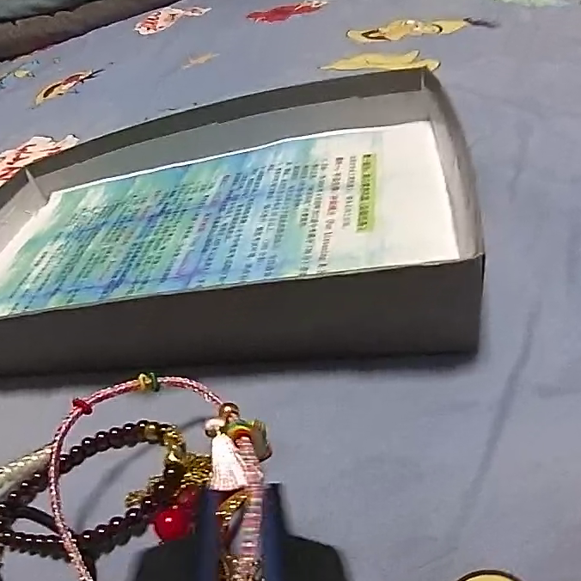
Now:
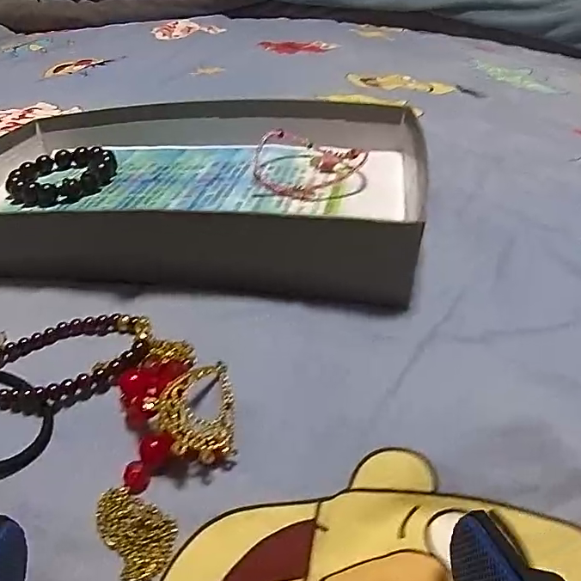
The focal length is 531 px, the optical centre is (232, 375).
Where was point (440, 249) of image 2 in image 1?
[500, 245]
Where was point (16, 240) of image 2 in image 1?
[21, 338]
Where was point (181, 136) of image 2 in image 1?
[184, 151]
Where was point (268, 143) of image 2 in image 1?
[279, 138]
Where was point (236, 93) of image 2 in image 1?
[235, 80]
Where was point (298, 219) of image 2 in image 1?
[334, 276]
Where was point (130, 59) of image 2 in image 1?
[118, 64]
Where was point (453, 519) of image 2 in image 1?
out of view
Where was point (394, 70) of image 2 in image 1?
[395, 15]
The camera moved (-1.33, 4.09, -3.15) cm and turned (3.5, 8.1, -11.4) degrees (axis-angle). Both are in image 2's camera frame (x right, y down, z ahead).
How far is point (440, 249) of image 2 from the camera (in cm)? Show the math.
In image 1: (500, 245)
Lens distortion: too large to triangulate
Depth ≈ 22.8 cm
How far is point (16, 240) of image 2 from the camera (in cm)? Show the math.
In image 1: (21, 338)
Lens distortion: too large to triangulate
Depth ≈ 21.9 cm
